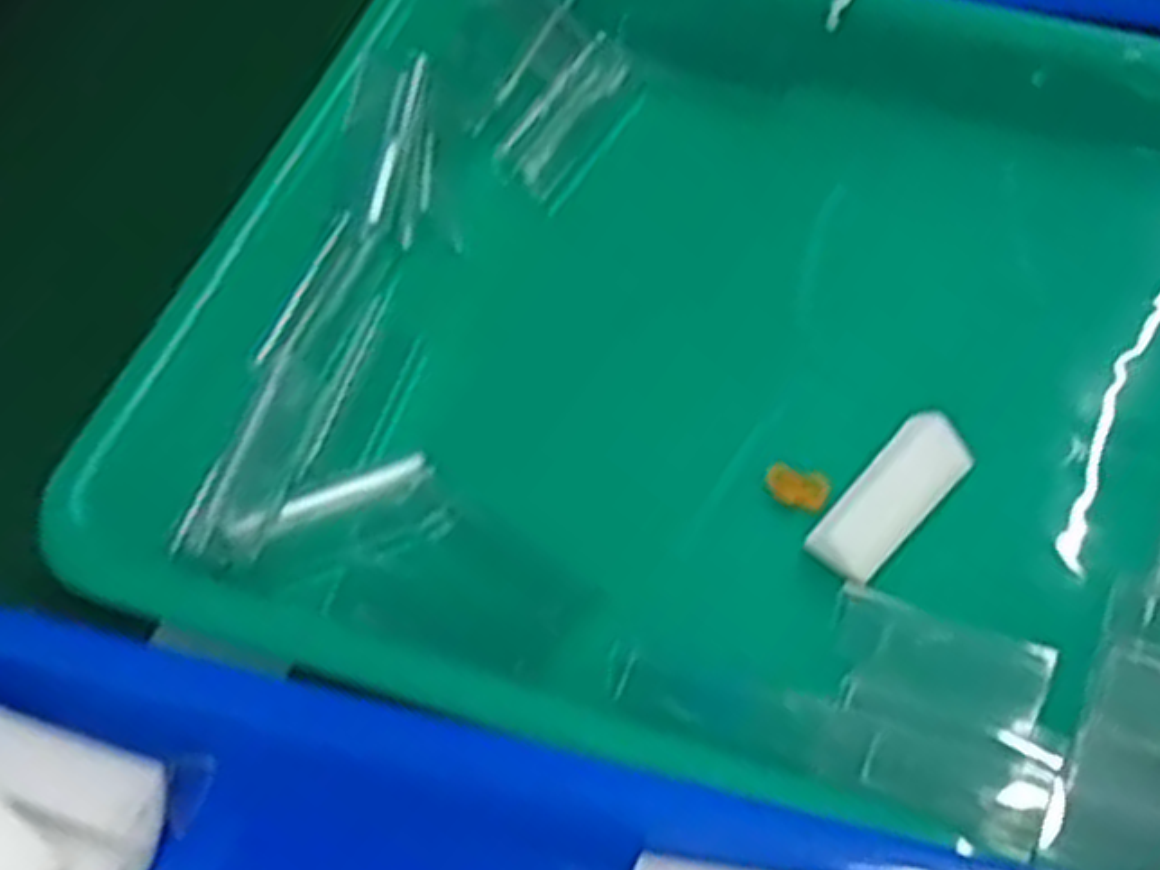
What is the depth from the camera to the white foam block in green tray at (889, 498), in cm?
34.8
